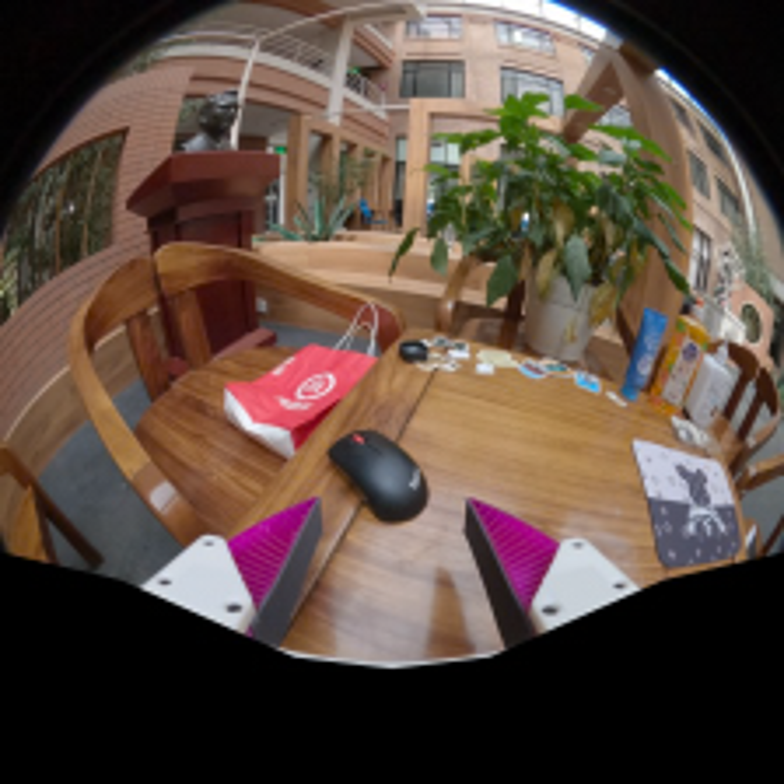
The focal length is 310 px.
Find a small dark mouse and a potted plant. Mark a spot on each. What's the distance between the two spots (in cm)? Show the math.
Small dark mouse: at (393, 484), depth ≈ 23.4 cm
Potted plant: at (579, 239), depth ≈ 55.8 cm
Difference across the image ≈ 61.9 cm
Depth difference = 55.8 - 23.4 = 32.4 cm
Distance = √(difference across the image² + depth difference²) = √(61.9² + 32.4²) = 69.9 cm
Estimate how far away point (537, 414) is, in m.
0.362
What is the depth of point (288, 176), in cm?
413.0
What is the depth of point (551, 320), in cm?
81.4
